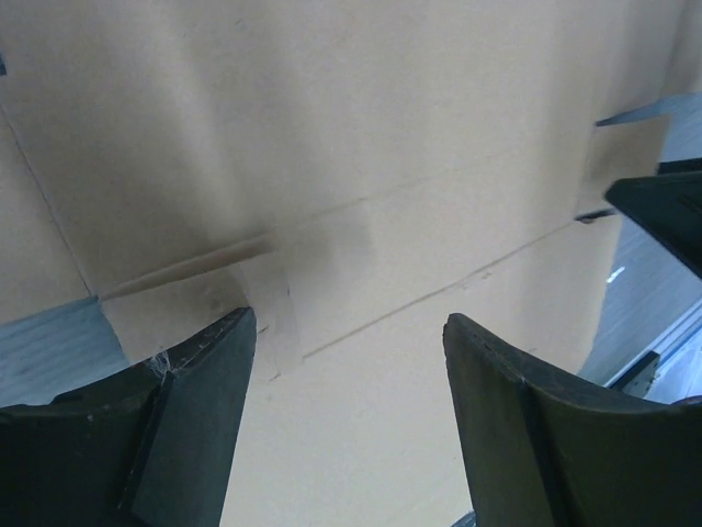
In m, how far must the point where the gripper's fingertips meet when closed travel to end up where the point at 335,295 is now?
0.03

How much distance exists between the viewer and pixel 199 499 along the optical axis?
9.7 centimetres

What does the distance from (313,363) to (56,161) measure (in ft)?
0.40

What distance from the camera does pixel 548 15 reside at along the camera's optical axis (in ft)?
0.61

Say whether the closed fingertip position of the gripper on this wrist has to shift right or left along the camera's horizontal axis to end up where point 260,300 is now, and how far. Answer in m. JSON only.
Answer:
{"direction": "left", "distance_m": 0.032}

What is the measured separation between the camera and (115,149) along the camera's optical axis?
11.5cm

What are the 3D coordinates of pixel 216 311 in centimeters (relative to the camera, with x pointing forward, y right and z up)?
(15.1, -4.7, -1.6)

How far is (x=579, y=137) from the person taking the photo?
0.23m

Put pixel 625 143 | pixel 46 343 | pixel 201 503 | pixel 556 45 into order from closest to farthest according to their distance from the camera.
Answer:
pixel 201 503
pixel 46 343
pixel 556 45
pixel 625 143

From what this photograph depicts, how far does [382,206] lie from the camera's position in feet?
0.58

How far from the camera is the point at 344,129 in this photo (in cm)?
15.1

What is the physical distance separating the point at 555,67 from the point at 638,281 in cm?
26.3

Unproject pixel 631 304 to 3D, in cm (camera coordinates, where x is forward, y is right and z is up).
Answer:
(39.1, 25.8, -3.6)

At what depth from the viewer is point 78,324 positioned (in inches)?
4.98

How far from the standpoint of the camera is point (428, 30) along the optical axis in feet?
0.51

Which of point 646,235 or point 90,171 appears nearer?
point 90,171

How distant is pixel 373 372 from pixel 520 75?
155 millimetres

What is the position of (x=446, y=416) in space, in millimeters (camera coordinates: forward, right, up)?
(277, 62, -98)

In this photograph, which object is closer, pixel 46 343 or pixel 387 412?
pixel 46 343

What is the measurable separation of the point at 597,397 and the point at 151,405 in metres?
0.08

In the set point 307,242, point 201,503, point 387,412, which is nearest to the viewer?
point 201,503

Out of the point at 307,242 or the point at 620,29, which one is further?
the point at 620,29

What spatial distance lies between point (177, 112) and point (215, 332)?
0.06m

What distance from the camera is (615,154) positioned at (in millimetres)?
263

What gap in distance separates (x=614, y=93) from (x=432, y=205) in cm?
13.9

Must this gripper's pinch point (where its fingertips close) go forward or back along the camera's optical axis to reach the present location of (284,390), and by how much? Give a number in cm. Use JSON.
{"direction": "forward", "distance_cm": 3.6}

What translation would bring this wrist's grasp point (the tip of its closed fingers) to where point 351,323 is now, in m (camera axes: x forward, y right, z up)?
(0.043, 0.002, -0.009)
